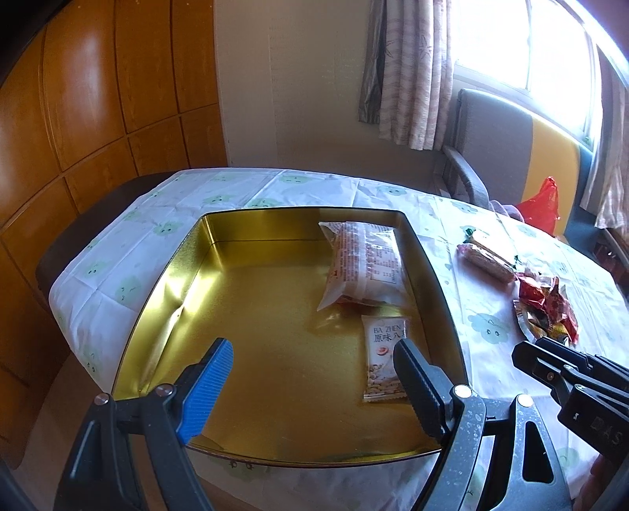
**Distance of the point at [358, 203] from the lens?**
16.7 inches

**How far does the point at [302, 92] lie from the point of view of this shot?**
44.1 inches

**For this image, determine the depth of the point at [350, 149].**
50.6 inches

